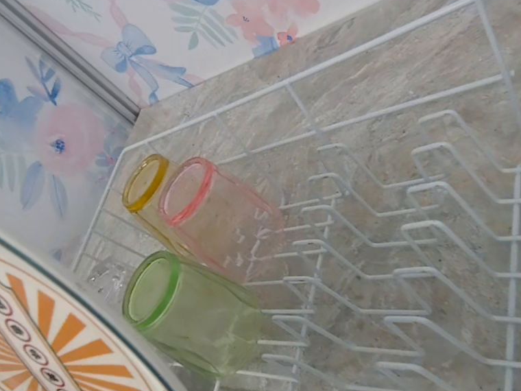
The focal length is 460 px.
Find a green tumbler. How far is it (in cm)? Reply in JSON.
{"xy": [196, 314], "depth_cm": 34.9}
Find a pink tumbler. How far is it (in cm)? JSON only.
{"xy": [219, 217], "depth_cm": 38.7}
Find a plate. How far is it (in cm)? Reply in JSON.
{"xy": [36, 365], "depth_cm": 18.4}
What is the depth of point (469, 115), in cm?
37.6
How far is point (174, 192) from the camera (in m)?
0.408
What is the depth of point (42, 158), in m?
0.851
